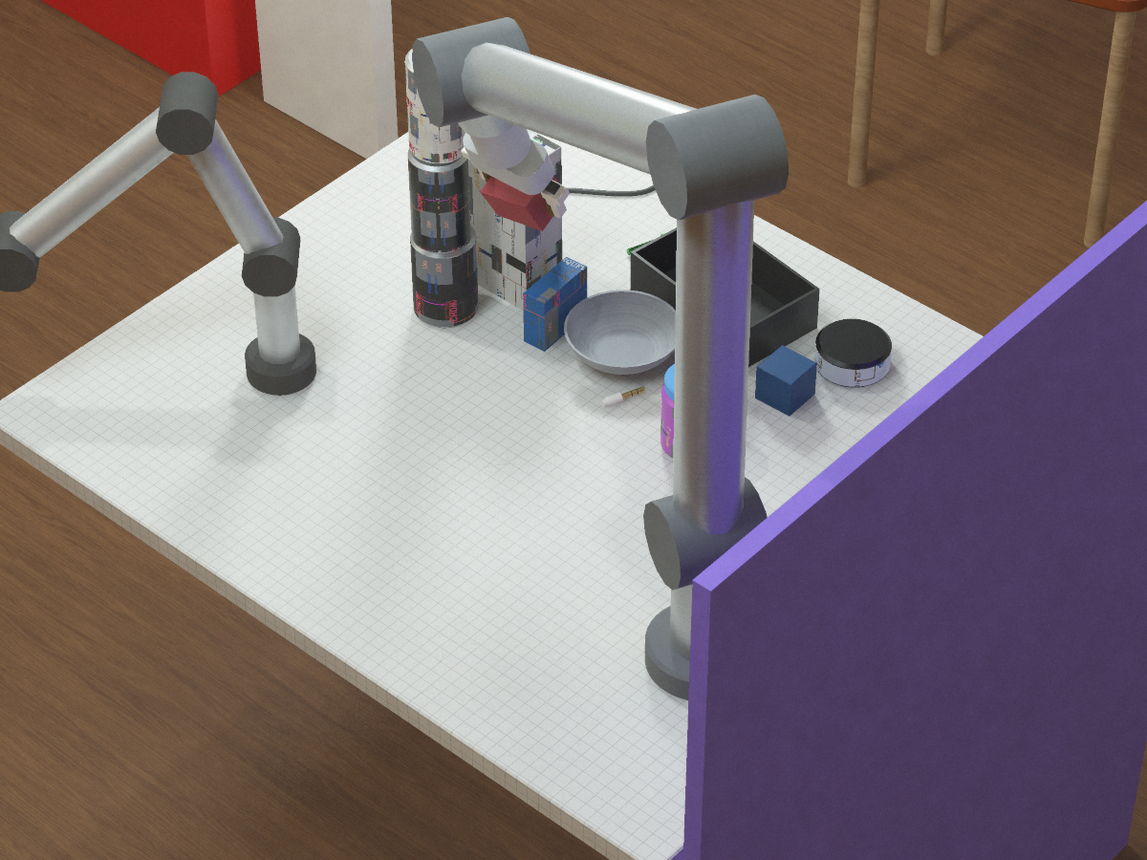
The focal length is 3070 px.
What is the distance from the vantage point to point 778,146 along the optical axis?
2.653m

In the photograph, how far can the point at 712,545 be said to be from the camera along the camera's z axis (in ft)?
9.637

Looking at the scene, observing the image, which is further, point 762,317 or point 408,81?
point 762,317

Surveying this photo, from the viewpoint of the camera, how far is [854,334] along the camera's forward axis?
3.424 metres

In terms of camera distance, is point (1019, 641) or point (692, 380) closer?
point (692, 380)

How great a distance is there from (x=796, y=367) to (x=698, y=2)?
188.8 cm

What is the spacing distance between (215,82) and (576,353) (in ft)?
5.539

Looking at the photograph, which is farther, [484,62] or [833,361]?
[833,361]

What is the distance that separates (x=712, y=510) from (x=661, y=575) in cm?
11.1

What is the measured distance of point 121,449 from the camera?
3.340 metres

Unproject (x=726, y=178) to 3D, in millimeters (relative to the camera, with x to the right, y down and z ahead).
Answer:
(132, -217, 2644)

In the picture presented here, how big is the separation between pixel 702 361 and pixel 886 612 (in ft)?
1.010

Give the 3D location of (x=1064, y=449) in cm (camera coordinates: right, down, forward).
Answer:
(48.7, 1.9, 304.5)

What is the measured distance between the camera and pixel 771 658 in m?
2.738

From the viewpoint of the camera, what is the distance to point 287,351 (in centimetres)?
338.0

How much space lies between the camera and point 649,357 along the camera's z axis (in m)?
3.443

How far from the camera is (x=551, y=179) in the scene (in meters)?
3.185
